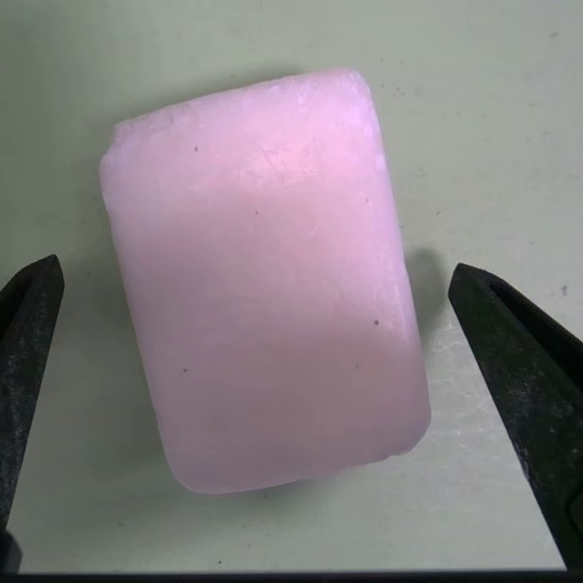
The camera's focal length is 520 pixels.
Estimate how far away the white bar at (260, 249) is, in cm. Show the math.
True span ≈ 8.3 cm
Opposite edges: (224, 92), (314, 476)
Apparent span = √((314 − 224)² + (476 − 92)²) = 394 px
Depth = focal length × true span / apparent span = 520 × 8.3 / 394 = 11.0 cm
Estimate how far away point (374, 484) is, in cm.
14.0
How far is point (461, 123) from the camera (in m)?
0.13
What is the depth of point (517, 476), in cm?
13.8
